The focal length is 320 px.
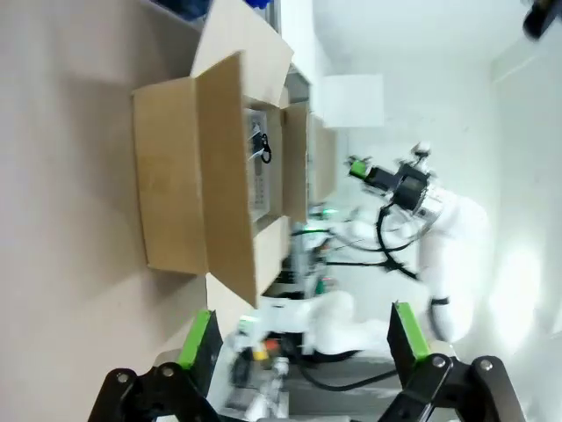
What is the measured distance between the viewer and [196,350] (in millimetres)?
108

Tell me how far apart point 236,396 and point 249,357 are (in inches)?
6.41

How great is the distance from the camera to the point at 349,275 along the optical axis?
3.549 m

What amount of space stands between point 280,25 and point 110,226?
0.942m

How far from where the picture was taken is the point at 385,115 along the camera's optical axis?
3.226m

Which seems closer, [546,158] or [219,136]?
[219,136]

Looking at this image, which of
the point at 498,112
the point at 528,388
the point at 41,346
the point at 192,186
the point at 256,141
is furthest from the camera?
the point at 498,112

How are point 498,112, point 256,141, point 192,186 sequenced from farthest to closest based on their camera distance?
point 498,112, point 256,141, point 192,186

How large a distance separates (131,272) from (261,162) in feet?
1.249

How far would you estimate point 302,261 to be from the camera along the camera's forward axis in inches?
81.07

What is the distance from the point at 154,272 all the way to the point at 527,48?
3.284 m

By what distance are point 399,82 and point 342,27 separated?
3.493 ft

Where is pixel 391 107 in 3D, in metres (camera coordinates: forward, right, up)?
(3.184, 1.193, 1.170)

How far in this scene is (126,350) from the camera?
1.230 ft

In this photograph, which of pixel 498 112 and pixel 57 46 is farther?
pixel 498 112

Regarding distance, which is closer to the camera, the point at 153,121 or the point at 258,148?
the point at 153,121

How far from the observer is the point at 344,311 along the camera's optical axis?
961 millimetres

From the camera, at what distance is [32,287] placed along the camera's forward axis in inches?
9.52

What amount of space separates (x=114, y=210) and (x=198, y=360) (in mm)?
318

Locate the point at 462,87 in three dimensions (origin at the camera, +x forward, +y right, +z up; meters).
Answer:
(2.887, 1.972, 1.395)

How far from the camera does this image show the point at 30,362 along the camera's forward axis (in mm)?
225

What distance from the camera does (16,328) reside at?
0.217 metres

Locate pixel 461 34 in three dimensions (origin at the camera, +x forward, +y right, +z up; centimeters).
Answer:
(220.8, 161.7, 162.1)
